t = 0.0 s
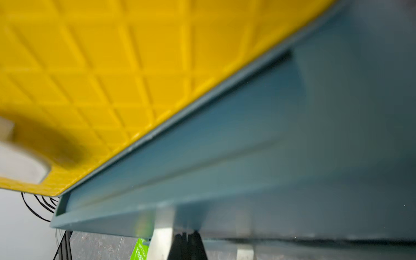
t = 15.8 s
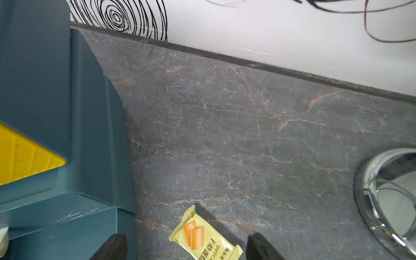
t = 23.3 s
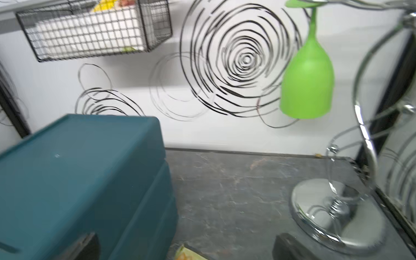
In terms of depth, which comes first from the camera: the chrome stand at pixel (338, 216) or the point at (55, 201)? Going with the point at (55, 201).
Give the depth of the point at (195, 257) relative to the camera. The depth is 30.5 cm.
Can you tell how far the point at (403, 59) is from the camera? Close to 42.6 cm.
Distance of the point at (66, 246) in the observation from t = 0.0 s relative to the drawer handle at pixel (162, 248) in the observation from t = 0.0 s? Roughly 67.3 cm in a straight line.
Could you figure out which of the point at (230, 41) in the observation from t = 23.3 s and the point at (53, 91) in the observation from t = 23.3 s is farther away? It would be the point at (53, 91) in the observation from t = 23.3 s.
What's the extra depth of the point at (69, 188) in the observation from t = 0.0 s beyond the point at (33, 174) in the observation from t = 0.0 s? Close to 4.0 cm.
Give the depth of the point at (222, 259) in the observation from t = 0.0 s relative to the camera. Maybe 18.5 cm.
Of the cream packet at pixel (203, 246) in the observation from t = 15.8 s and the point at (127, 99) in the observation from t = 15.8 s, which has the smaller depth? Closer: the cream packet at pixel (203, 246) in the observation from t = 15.8 s
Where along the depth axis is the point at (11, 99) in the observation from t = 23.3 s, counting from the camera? Around 65.4 cm.
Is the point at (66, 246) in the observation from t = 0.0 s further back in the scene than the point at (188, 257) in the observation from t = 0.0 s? yes
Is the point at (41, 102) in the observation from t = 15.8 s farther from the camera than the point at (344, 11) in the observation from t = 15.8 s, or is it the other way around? The point at (344, 11) in the observation from t = 15.8 s is the farther one.
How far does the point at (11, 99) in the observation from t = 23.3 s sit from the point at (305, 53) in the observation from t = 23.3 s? Around 99.8 cm.
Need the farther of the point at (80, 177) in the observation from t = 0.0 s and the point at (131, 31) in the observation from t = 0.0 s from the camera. The point at (80, 177) in the observation from t = 0.0 s, I'd say.
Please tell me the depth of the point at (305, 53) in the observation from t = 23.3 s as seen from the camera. The camera is 31.7 cm from the point at (305, 53) in the observation from t = 23.3 s.
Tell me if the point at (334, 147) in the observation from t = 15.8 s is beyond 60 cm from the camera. no
